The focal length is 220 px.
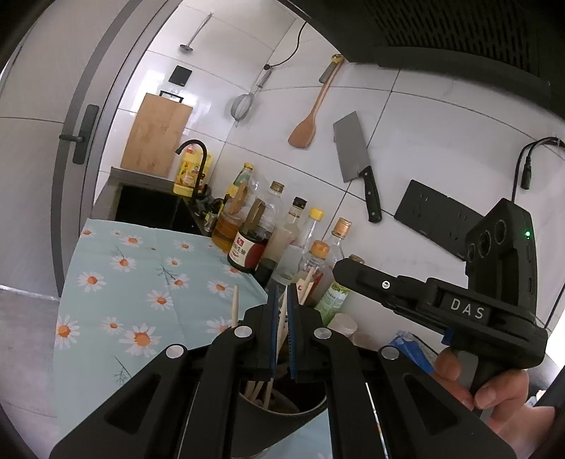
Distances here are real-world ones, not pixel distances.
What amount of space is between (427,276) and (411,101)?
38.8 centimetres

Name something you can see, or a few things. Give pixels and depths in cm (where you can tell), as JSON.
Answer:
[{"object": "dark round utensil holder", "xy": [307, 415], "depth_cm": 11.2}, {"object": "cleaver", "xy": [353, 151], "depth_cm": 47.0}, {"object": "daisy-print cloth", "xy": [141, 282], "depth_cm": 35.6}, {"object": "wooden chopstick", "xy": [282, 321]}]

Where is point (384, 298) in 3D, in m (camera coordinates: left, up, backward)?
(-0.066, -0.041, -0.127)

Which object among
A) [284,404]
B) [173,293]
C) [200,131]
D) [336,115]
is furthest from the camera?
[200,131]

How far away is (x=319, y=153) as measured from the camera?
0.562 metres

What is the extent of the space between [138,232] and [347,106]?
66.9cm

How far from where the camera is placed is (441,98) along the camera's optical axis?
0.314 meters

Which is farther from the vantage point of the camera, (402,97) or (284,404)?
(402,97)

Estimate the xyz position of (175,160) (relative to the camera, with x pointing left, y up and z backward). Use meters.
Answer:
(0.520, 0.365, -0.909)

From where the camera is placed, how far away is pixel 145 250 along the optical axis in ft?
1.487

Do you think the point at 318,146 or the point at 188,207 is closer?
the point at 318,146

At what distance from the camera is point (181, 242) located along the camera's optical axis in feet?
1.880

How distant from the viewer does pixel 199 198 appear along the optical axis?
939 mm

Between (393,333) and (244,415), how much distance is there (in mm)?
357

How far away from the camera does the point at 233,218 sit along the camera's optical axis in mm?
630

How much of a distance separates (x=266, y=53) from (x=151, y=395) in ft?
4.267

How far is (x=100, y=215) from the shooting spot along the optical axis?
467 millimetres

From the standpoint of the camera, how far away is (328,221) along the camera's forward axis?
0.514 meters
